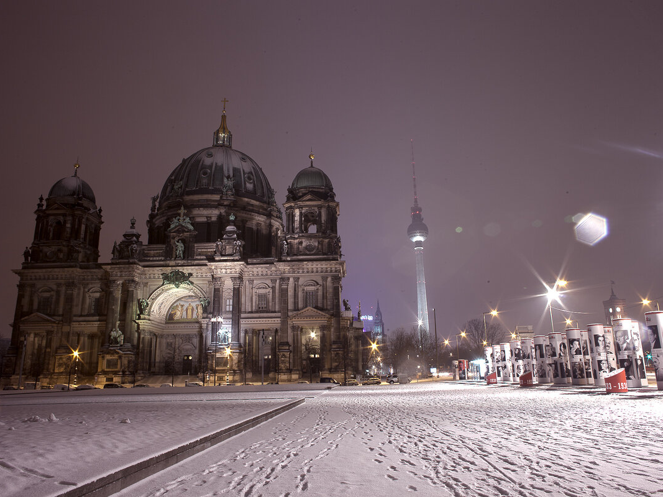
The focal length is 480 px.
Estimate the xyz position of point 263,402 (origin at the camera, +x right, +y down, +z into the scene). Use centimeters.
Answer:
(-280, 636, 1975)

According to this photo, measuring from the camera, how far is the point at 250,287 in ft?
200

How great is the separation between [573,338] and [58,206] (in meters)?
66.8

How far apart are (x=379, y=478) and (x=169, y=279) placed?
5867 centimetres

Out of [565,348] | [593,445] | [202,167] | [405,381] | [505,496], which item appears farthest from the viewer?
[202,167]

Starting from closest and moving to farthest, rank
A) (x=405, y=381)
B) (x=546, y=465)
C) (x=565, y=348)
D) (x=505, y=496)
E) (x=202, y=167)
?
1. (x=505, y=496)
2. (x=546, y=465)
3. (x=565, y=348)
4. (x=405, y=381)
5. (x=202, y=167)

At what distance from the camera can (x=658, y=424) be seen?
10.1 m

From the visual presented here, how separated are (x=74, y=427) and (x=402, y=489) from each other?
753 centimetres

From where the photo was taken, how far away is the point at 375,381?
180 ft

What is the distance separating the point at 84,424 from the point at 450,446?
7848mm

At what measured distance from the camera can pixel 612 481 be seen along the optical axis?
214 inches

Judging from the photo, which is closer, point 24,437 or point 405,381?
point 24,437

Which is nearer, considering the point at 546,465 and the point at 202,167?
the point at 546,465

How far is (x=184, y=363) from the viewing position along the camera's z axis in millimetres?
62306

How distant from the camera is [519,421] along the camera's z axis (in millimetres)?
11486

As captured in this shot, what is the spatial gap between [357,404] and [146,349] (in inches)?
1861

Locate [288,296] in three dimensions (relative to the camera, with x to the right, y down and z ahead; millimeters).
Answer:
(-5363, 6046, 59777)

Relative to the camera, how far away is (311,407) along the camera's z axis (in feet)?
61.1

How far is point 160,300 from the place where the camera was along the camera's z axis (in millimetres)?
62463

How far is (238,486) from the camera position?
18.3 feet

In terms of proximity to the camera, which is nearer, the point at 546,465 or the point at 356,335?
the point at 546,465

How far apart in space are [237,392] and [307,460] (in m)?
25.4

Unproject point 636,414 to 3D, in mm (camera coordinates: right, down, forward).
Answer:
(8111, 4405, 12406)
